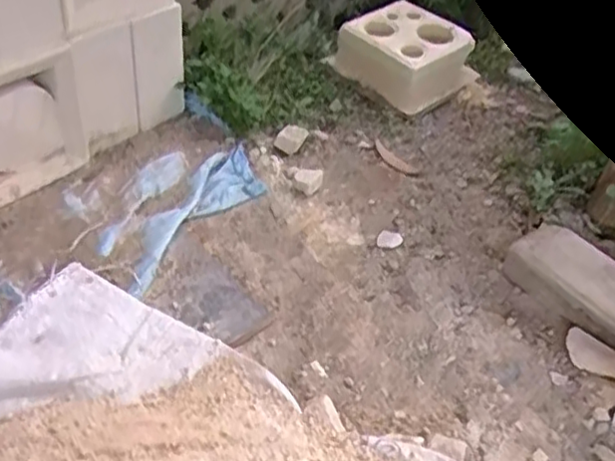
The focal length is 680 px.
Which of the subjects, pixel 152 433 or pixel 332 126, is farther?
pixel 332 126

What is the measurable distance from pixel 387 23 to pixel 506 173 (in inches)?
17.56

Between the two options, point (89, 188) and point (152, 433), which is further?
point (89, 188)

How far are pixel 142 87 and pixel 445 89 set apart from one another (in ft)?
1.933

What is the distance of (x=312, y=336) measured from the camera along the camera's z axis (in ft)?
2.879

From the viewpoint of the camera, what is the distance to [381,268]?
978mm

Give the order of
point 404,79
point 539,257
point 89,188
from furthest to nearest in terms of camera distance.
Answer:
point 404,79
point 89,188
point 539,257

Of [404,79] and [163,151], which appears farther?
[404,79]

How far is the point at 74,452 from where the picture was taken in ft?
2.237

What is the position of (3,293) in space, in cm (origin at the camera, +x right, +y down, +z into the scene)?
(-37.0, 7.6, 83.1)

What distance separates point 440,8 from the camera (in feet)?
5.170

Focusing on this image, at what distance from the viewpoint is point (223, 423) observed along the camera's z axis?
716mm

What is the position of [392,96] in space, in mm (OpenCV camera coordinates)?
(161, -256, 1296)

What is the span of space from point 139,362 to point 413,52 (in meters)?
0.823

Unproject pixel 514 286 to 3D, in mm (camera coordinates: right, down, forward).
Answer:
(292, 79, 954)

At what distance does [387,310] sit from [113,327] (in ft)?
1.159

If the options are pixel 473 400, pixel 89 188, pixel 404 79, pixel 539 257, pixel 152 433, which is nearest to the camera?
pixel 152 433

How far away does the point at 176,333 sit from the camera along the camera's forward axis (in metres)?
0.830

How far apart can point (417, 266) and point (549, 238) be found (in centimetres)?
19.1

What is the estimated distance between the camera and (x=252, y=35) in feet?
4.403

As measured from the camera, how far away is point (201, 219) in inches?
40.16

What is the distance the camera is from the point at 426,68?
1281mm

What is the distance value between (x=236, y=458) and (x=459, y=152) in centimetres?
76.3
